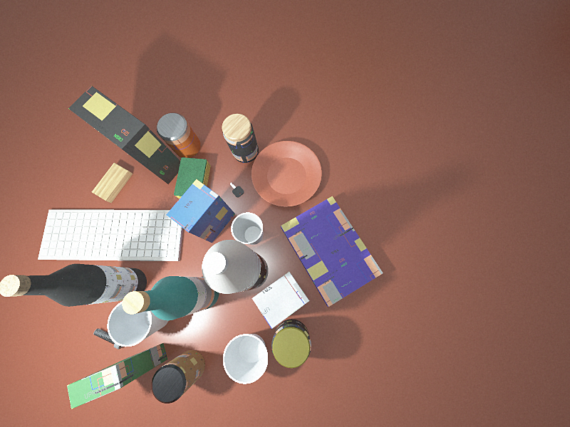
the cup seen at (247, 228) further from lens than the can seen at (177, 376)
Reply YES or NO. YES
Kindly provide the distance between the can seen at (177, 376) and the cup seen at (247, 228). Measure in mm. Roughly is fine. Number only. 342
Find the distance between point (262, 191) and point (348, 240). Measure in mm. Roughly is fine. Number only. 247
